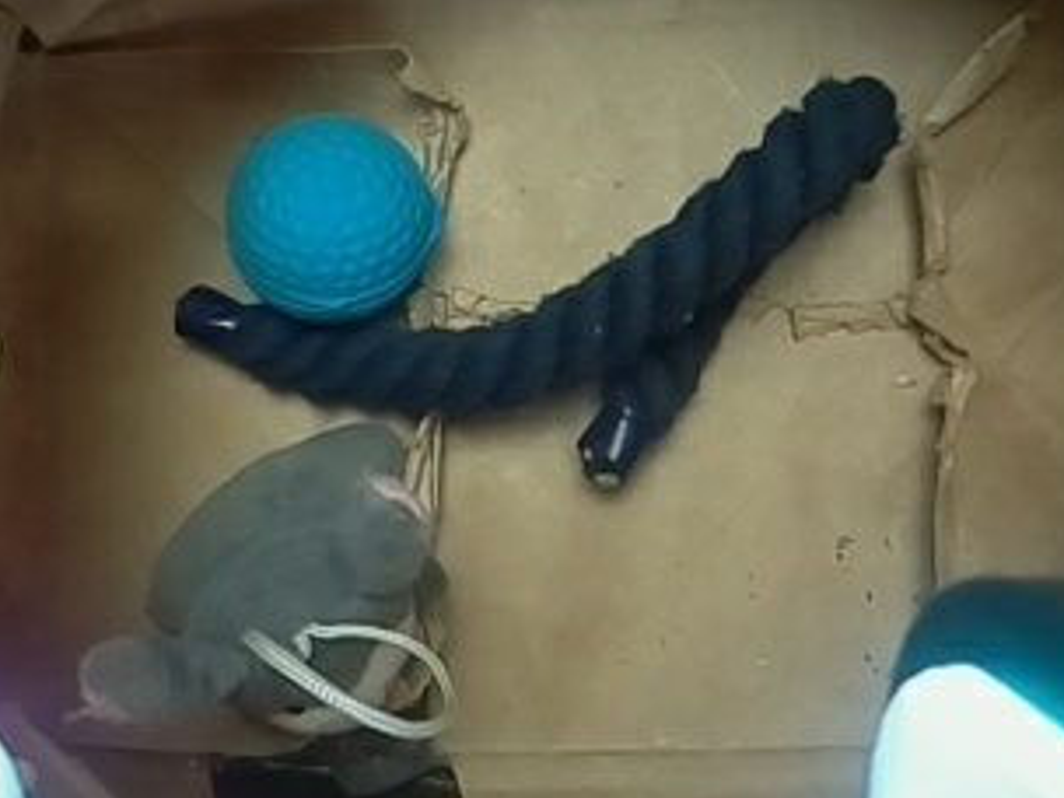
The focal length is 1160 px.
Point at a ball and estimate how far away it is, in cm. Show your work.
Pixel: (337, 208)
Edges: (229, 218), (442, 218)
Apparent size = 442 - 229 = 213 px
Physical size ≈ 4.2 cm
Distance from the camera = focal length * physical size / apparent size = 1160 * 4.2 / 213 = 22.9 cm
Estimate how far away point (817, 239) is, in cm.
24.1
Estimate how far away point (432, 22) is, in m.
0.256
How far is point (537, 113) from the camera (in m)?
0.253
